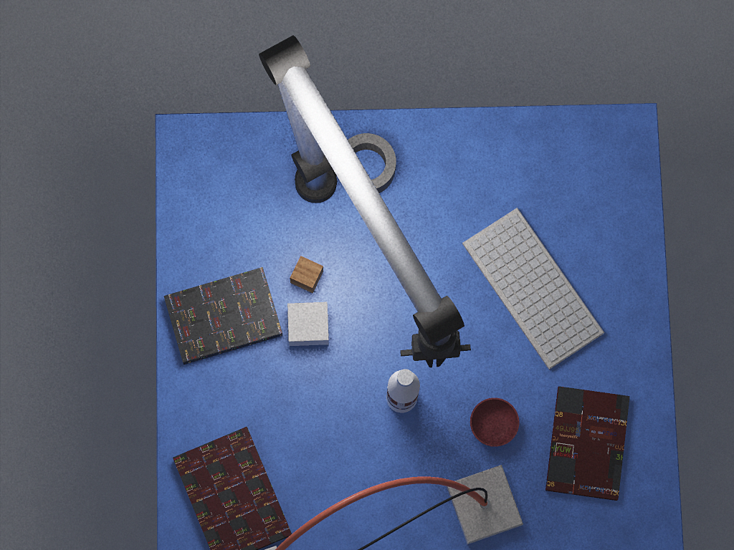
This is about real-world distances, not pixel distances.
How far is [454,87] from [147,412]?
105.9 centimetres

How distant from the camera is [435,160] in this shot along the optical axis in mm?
4063

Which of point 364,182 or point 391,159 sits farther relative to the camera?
point 391,159

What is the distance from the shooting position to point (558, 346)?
13.011ft

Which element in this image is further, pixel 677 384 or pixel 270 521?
pixel 677 384

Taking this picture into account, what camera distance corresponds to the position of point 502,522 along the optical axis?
3.879 m

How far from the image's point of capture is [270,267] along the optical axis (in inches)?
157.91

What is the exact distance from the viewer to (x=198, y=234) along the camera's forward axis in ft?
13.201

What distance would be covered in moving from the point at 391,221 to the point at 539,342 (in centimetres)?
54.8

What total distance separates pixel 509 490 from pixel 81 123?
5.074 feet

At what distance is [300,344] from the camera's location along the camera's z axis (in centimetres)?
396.1

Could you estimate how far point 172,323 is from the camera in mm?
3959

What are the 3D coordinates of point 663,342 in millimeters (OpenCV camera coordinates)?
(578, 132, 3988)

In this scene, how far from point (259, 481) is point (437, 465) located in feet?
1.123

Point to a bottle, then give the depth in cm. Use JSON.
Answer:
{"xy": [403, 391], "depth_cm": 378.4}

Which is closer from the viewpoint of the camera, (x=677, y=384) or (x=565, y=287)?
(x=565, y=287)

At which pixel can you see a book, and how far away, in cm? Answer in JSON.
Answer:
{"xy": [232, 493], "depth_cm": 389.4}

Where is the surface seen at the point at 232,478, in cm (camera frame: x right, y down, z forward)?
(-25.6, 38.7, 390.0)

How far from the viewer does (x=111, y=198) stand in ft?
15.757
